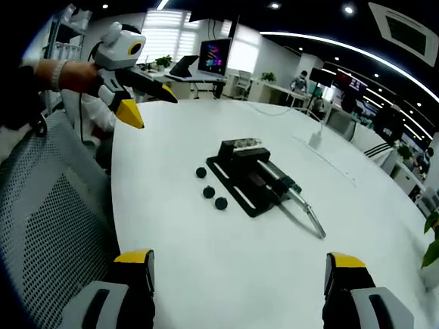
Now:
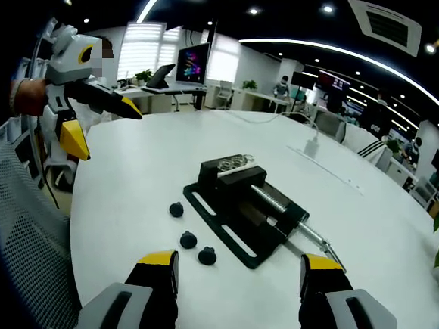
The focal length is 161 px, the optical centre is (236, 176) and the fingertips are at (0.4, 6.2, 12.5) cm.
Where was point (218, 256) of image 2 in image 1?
[228, 204]
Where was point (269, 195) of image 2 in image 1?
[270, 168]
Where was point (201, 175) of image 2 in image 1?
[221, 150]
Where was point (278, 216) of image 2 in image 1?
[274, 183]
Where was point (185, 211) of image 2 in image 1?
[207, 174]
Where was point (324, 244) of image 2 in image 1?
[306, 206]
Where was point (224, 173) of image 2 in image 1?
[238, 149]
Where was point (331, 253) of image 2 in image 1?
[311, 215]
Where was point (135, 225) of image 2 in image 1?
[169, 180]
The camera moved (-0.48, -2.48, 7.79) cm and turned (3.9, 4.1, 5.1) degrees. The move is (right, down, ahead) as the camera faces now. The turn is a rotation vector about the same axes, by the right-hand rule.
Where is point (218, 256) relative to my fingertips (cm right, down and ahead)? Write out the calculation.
In image 1: (228, 204)
Lens distortion: too large to triangulate
Depth by eye ≈ 15.7 cm
Right of the camera ≈ -1.9 cm
Down from the camera ≈ 8.6 cm
Offset = (right, down, depth) − fingertips = (-1.9, 8.6, 15.7) − (0.4, 6.2, 12.5) = (-2.3, 2.4, 3.2) cm
Between the fingers? no
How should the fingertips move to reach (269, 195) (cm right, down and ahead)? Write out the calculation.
In image 1: (270, 168)
Lens distortion: too large to triangulate
Depth by eye ≈ 20.2 cm
Right of the camera ≈ 4.3 cm
Down from the camera ≈ 2.4 cm
Offset = (right, down, depth) − fingertips = (4.3, 2.4, 20.2) − (0.4, 6.2, 12.5) = (3.9, -3.8, 7.7) cm
Between the fingers? no
